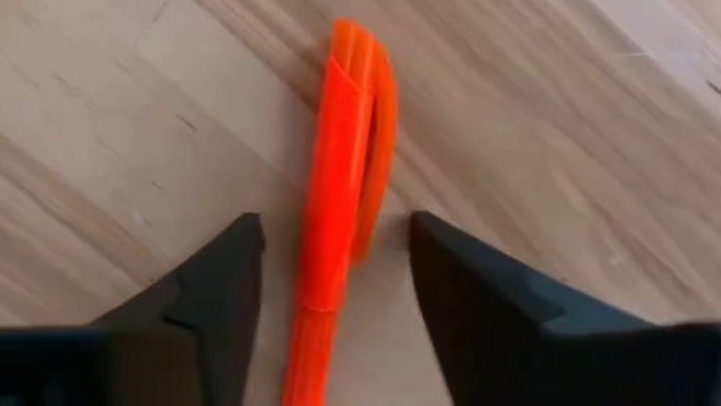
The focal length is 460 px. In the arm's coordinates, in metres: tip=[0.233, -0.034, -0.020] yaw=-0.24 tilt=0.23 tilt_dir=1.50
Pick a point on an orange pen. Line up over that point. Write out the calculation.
Orange pen: at (335, 200)
Where the gripper would land: (342, 230)
Error right in the image: about -0.002 m
Error up in the image: about 0.011 m
Image right, in the arm's axes = (cos(yaw), sin(yaw)) = (cos(-0.24), sin(-0.24)) = (0.971, -0.238)
Image up, in the arm's axes = (-sin(yaw), cos(yaw)) = (0.238, 0.971)
Move = error right * image right + error up * image up = -0.002 * (0.971, -0.238) + 0.011 * (0.238, 0.971) = (0.001, 0.011) m
Goal = tip + move = (0.233, -0.034) + (0.001, 0.011) = (0.234, -0.023) m
Length of the move = sqrt(0.001^2 + 0.011^2) = 0.011 m
Lined up already (within 0.02 m)? 0.011 < 0.02, so yes
